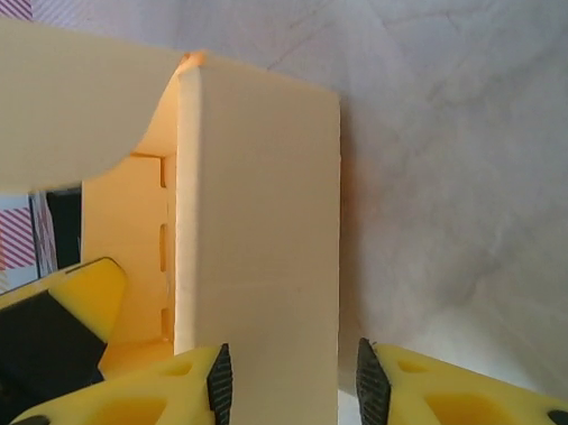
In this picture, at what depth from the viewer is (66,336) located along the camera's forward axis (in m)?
0.192

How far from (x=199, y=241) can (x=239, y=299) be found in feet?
0.057

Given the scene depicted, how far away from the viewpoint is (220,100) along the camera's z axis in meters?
0.100

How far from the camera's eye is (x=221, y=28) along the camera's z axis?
0.560 ft

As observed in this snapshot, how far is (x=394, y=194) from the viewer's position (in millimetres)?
110

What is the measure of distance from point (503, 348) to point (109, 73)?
0.099 metres

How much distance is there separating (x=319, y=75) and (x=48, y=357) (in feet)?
0.527

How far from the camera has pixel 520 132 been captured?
0.269 ft

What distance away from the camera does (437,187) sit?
99 millimetres

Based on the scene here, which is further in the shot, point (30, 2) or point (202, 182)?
point (30, 2)

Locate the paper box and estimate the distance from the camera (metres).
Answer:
(258, 211), 0.106 metres

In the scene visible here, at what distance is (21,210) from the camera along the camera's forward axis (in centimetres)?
65.1

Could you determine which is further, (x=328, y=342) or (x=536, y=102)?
(x=328, y=342)

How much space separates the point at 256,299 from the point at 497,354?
54 mm

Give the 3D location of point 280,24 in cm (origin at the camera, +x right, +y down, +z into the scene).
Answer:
(-0.1, -6.1, 14.0)

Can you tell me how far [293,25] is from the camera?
13.4 cm

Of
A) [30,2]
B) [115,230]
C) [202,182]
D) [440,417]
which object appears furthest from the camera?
[30,2]

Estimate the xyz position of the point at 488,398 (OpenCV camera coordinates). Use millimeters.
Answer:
(31, 28, 67)
